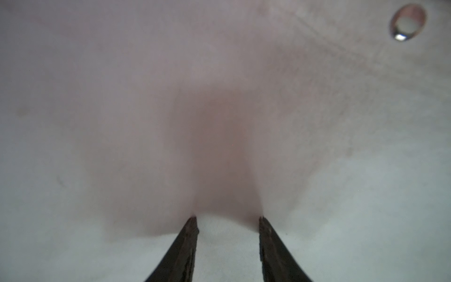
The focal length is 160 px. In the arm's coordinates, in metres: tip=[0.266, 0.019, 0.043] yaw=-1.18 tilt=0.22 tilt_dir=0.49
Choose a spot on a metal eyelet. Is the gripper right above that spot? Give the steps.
Metal eyelet: at (407, 21)
Where the gripper would land: (226, 224)
Gap right in the picture ≈ 0.076 m
Gap up in the picture ≈ 0.100 m
Picture right, in the arm's axes = (cos(yaw), sin(yaw)) = (cos(-1.18), sin(-1.18)) = (0.381, -0.925)
Picture up, in the arm's axes = (-sin(yaw), cos(yaw)) = (0.925, 0.381)
Move = gap right × picture right + gap up × picture up = 0.076 × (0.381, -0.925) + 0.100 × (0.925, 0.381) = (0.121, -0.032) m
Target = tip + move = (0.266, 0.019) + (0.121, -0.032) = (0.387, -0.013) m
Length of the move = √(0.121² + (-0.032)²) = 0.125 m
Lined up (within 0.02 m)? 0.125 ≥ 0.02, so no
